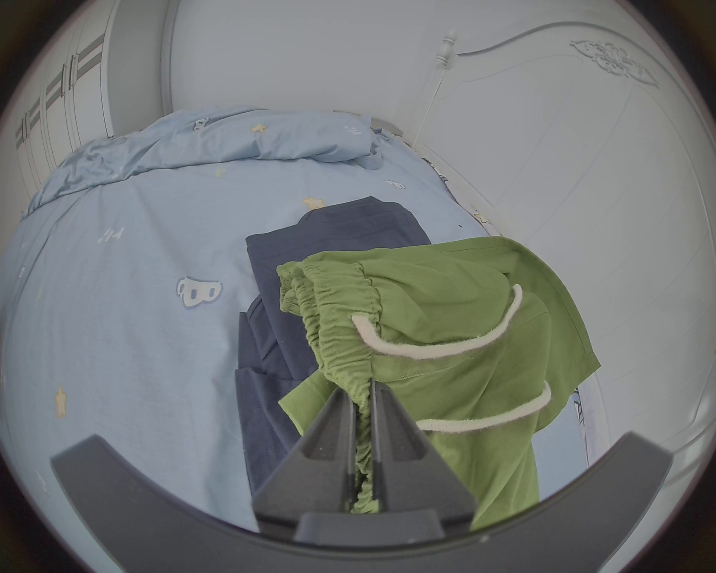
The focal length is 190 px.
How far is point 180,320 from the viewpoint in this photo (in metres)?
0.140

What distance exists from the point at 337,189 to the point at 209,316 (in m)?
0.285

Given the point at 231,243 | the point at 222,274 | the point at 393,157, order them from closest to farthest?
the point at 222,274, the point at 231,243, the point at 393,157

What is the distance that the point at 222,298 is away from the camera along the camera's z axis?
6.46 inches

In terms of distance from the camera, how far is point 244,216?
9.18 inches

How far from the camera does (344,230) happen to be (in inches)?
9.27

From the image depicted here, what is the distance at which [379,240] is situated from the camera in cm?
24.6

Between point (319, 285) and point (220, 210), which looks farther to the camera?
point (220, 210)

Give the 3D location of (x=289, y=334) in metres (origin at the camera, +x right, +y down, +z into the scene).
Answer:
(-0.057, 0.040, 0.156)

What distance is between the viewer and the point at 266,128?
32.9 centimetres

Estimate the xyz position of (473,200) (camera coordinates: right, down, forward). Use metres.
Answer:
(0.331, -0.246, 0.472)

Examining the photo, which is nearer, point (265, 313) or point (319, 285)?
point (319, 285)

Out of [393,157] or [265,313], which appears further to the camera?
[393,157]

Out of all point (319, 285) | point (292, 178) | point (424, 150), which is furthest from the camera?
point (424, 150)

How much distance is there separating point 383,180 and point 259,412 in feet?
1.483

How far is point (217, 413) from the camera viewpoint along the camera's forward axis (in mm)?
112

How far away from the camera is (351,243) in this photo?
230 mm

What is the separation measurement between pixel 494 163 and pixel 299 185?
1.583ft

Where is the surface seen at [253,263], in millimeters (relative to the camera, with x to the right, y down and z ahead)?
(-109, -24, 188)

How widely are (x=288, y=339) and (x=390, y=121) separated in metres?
1.554

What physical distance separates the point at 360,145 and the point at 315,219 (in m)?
0.295

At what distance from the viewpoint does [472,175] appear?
458mm

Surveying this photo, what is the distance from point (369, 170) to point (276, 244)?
0.332m
